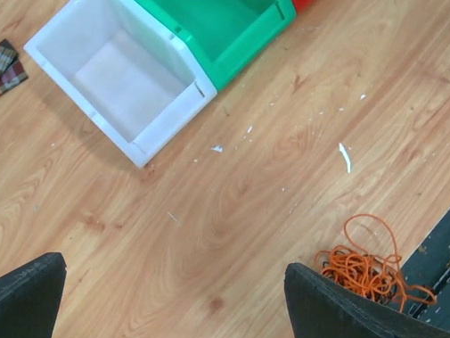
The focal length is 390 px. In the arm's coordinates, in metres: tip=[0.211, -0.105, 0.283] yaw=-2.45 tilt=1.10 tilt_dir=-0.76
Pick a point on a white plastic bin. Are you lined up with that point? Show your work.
White plastic bin: at (125, 67)
Going straight down, the gripper lands at: (233, 289)
Error right in the picture ≈ -0.129 m
Error up in the picture ≈ 0.269 m
Picture right, in the arm's axes = (cos(yaw), sin(yaw)) = (cos(-2.45), sin(-2.45)) = (-0.770, -0.638)
Picture up, in the arm's axes = (-sin(yaw), cos(yaw)) = (0.638, -0.770)
Move = error right × picture right + error up × picture up = -0.129 × (-0.770, -0.638) + 0.269 × (0.638, -0.770) = (0.271, -0.125) m
Goal = tip + move = (0.211, -0.105) + (0.271, -0.125) = (0.482, -0.230) m
Length of the move = √(0.271² + (-0.125)²) = 0.298 m
Lined up (within 0.02 m)? 0.298 ≥ 0.02, so no
